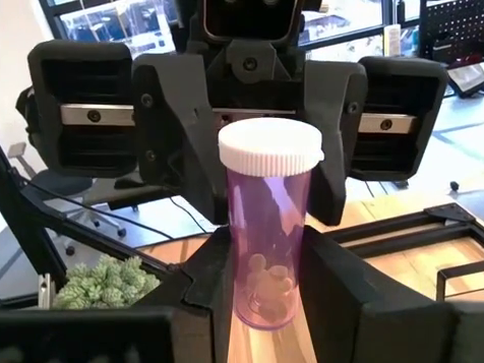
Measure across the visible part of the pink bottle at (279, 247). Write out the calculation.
Actual size ≈ 6.7 cm
Edges: (268, 118), (286, 322)
Size in the image = √((286 - 268)² + (322 - 118)²) = 205 px
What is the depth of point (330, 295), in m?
0.07
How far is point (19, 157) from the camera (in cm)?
236.8
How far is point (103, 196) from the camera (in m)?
0.91
